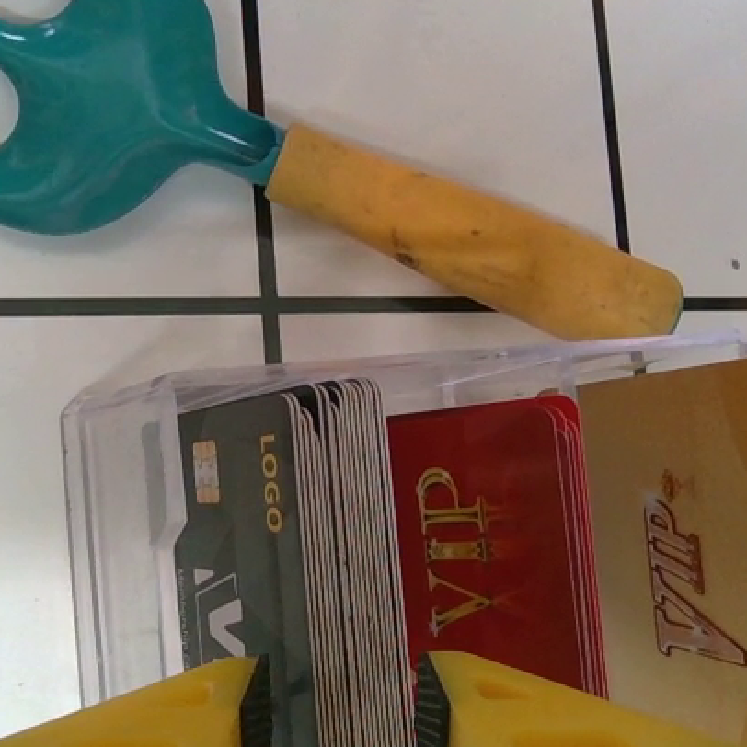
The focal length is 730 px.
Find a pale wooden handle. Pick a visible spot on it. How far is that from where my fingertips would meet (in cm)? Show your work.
Where the fingertips would meet: at (344, 693), depth ≈ 9.3 cm
Pale wooden handle: at (499, 252), depth ≈ 16.1 cm
Forward = object depth - fingertip depth = 16.1 - 9.3 = 6.8 cm
Right of the fingertips ≈ 3.6 cm
Down from the fingertips ≈ -7.3 cm
Total distance = sqrt(forward^2 + right^2 + down^2) = sqrt(6.8^2 + 3.6^2 + (-7.3)^2) = 10.6 cm
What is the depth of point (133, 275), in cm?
15.9
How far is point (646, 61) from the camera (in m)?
0.205
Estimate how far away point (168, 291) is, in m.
0.161
